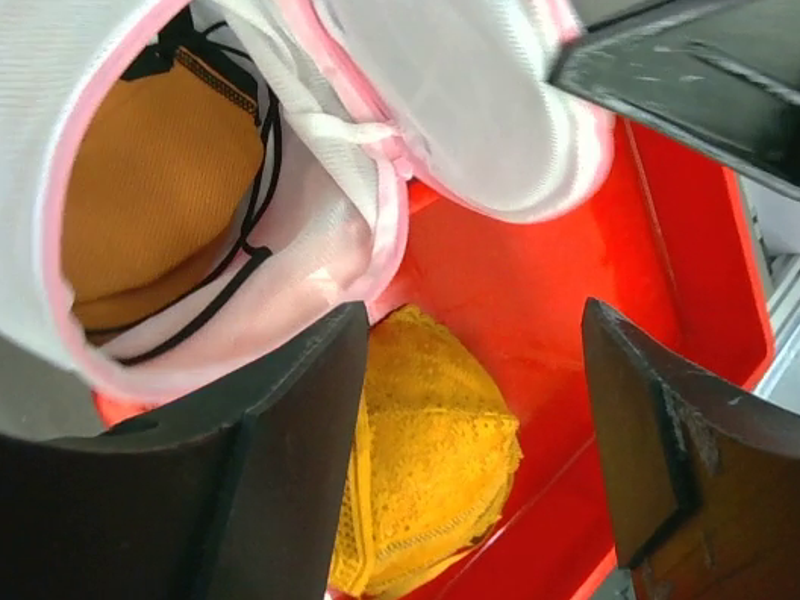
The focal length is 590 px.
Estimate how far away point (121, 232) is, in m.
0.252
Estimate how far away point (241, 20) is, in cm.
23.8
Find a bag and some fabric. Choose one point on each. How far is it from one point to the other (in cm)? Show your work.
Bag: at (418, 26), depth ≈ 18.9 cm
Fabric: at (168, 156), depth ≈ 26.4 cm
Difference across the image ≈ 12.3 cm
Depth difference = 26.4 − 18.9 = 7.5 cm
Total distance = √(difference across the image² + depth difference²) = √(12.3² + 7.5²) = 14.4 cm
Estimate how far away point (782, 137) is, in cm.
17.2
